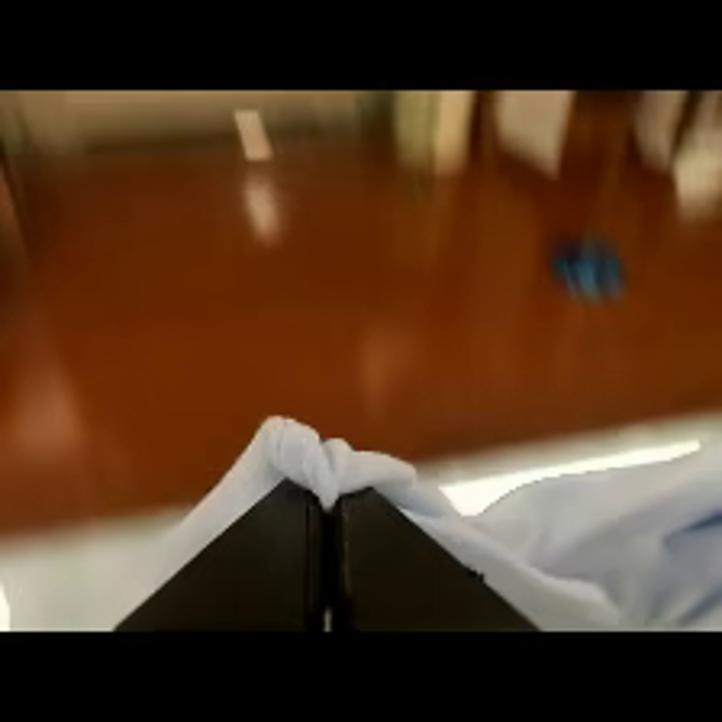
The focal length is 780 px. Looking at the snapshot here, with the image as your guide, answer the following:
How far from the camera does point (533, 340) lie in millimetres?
1084

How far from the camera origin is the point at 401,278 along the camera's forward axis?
1.20 meters

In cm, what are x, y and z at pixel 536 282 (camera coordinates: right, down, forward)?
(31.0, -14.2, 119.9)

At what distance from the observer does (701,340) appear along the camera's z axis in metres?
1.09

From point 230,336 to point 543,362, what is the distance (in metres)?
0.43

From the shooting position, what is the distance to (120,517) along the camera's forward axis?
0.82 meters

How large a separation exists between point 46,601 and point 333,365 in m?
0.46

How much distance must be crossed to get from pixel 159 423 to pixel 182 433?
0.03 metres

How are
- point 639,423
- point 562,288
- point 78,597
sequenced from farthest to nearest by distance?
point 562,288, point 639,423, point 78,597

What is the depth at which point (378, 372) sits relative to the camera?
102.0 cm

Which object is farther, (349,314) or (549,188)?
(549,188)

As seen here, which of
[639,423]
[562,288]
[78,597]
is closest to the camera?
[78,597]

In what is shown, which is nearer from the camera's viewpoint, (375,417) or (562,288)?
(375,417)

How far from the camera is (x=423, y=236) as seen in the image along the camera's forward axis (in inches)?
51.05

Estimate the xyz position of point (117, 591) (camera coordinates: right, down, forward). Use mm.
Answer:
(-210, 210, 745)

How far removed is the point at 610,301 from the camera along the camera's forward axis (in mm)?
1163

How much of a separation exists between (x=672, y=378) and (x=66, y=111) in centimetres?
117.1

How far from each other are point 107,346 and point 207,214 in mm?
383

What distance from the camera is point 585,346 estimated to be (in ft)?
3.52

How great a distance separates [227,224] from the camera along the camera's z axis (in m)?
1.31

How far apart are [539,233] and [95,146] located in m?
0.86

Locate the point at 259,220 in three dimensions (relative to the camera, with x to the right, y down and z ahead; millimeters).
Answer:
(-130, -260, 1318)

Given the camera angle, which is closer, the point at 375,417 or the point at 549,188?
the point at 375,417
